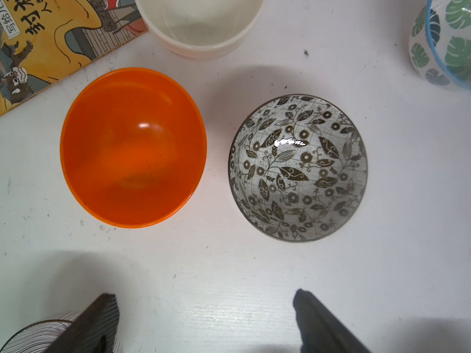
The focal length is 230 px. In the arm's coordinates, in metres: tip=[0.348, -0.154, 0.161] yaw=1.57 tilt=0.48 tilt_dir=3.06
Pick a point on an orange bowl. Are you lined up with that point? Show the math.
Orange bowl: at (132, 135)
Where the gripper would land: (201, 224)
Error right in the picture ≈ -0.066 m
Error up in the picture ≈ 0.086 m
Picture right, in the arm's axes = (cos(yaw), sin(yaw)) = (cos(1.57), sin(1.57)) = (0.001, 1.000)
Picture up, in the arm's axes = (-sin(yaw), cos(yaw)) = (-1.000, 0.001)
Move = error right · picture right + error up · picture up = -0.066 · (0.001, 1.000) + 0.086 · (-1.000, 0.001) = (-0.086, -0.066) m
New position = tip + move = (0.348, -0.154) + (-0.086, -0.066) = (0.262, -0.220) m
Distance to move = √((-0.086)² + (-0.066)²) = 0.108 m
Lined up (within 0.02 m)? 0.108 ≥ 0.02, so no
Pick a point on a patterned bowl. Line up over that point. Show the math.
Patterned bowl: at (298, 163)
Where the gripper would land: (201, 224)
Error right in the picture ≈ 0.099 m
Error up in the picture ≈ 0.060 m
Picture right, in the arm's axes = (cos(yaw), sin(yaw)) = (cos(1.57), sin(1.57)) = (0.001, 1.000)
Picture up, in the arm's axes = (-sin(yaw), cos(yaw)) = (-1.000, 0.001)
Move = error right · picture right + error up · picture up = 0.099 · (0.001, 1.000) + 0.060 · (-1.000, 0.001) = (-0.060, 0.099) m
New position = tip + move = (0.348, -0.154) + (-0.060, 0.099) = (0.288, -0.055) m
Distance to move = √((-0.060)² + 0.099²) = 0.116 m
Lined up before moving (within 0.02 m)? 0.116 ≥ 0.02, so no
